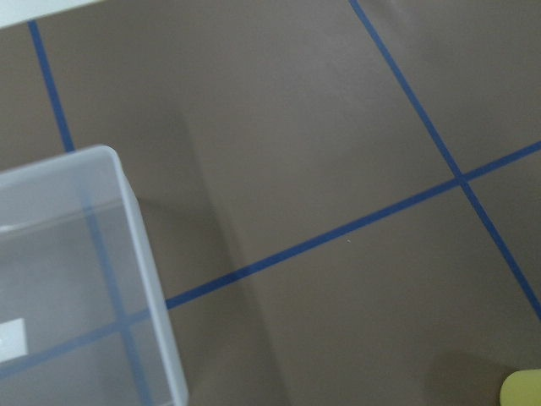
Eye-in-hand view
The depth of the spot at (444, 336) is 37.8 cm.
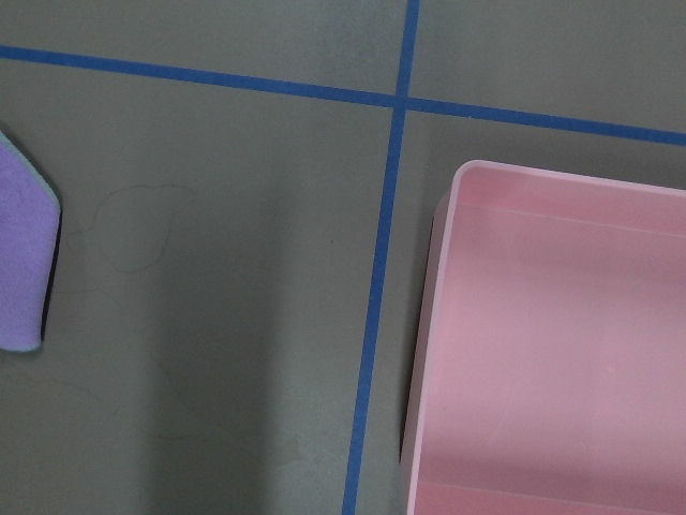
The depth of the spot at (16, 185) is 38.3 cm.
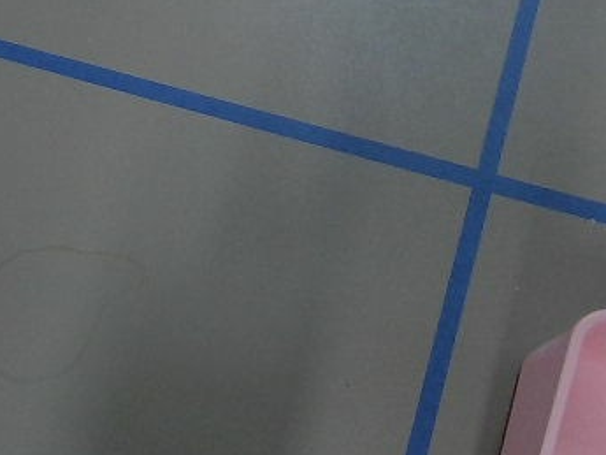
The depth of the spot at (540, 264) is 41.5 cm.
